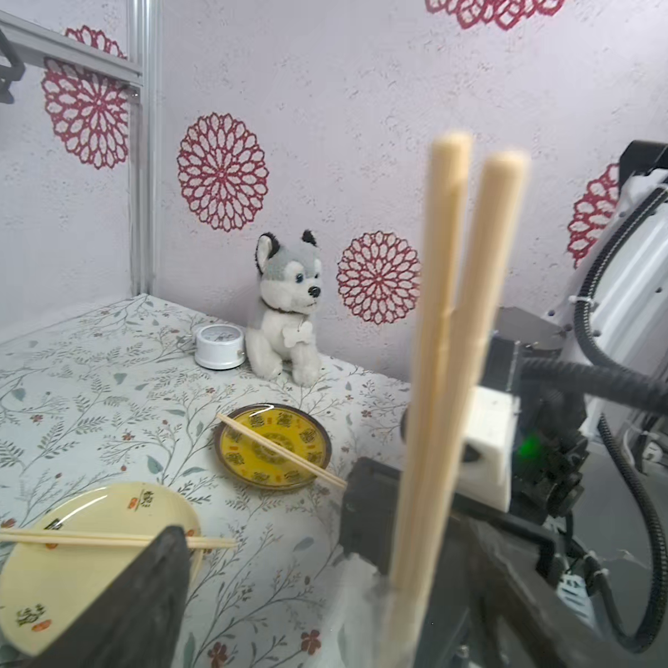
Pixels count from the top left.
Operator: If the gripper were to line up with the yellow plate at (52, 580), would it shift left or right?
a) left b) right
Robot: a
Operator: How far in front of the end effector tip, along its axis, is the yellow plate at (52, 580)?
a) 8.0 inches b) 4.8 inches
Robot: b
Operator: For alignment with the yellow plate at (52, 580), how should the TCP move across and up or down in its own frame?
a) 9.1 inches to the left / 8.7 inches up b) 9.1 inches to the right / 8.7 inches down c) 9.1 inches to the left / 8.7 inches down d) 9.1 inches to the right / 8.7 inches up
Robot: c
